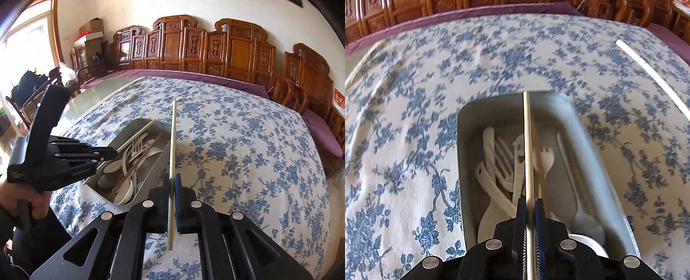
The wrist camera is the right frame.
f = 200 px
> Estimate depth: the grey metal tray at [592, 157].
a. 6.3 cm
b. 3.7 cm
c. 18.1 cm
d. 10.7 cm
c
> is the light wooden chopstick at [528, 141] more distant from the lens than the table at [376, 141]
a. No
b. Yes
a
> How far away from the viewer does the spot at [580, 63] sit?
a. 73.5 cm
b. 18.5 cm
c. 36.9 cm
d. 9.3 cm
c
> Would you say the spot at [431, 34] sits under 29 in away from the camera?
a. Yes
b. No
a
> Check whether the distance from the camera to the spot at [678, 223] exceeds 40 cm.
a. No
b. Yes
a
